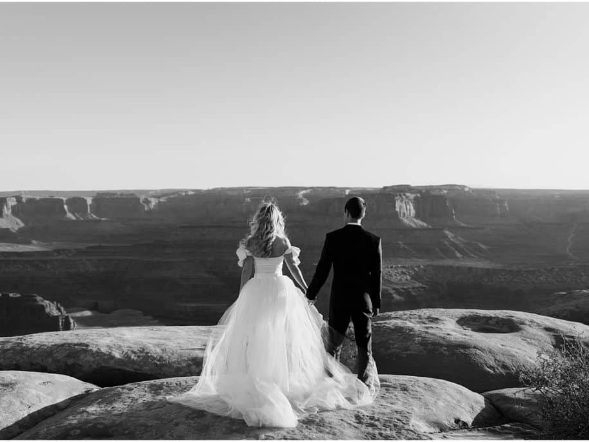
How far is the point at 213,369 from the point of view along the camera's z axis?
5005 millimetres

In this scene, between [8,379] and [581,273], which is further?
[581,273]

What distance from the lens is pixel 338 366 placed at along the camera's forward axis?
5048 mm

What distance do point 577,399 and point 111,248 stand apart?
57078 mm

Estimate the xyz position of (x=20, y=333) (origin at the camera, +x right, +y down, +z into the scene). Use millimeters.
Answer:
(-12013, 4933, 24257)

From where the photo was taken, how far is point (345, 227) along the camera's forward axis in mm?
4844

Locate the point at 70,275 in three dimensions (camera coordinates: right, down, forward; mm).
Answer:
(-19240, 4719, 47400)

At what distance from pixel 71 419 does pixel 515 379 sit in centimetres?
535

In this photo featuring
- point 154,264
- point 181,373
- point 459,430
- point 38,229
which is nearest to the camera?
point 459,430

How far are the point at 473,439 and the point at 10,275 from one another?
165ft

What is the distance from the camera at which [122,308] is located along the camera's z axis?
40976 mm

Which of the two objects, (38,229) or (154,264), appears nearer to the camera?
(154,264)

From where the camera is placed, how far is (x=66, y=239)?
7504 centimetres

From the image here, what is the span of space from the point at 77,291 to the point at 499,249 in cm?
4064

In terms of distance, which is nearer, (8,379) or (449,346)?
(8,379)

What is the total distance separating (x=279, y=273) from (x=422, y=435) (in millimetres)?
1794

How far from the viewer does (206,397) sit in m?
4.83

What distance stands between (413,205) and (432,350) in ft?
203

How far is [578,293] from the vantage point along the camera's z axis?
1505 cm

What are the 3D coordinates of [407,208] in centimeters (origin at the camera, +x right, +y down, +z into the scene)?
(1373, -156, 6634)

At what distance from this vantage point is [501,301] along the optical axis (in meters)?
39.0

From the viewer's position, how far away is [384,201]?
6280 cm

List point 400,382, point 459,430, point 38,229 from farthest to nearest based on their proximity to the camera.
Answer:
point 38,229 → point 400,382 → point 459,430
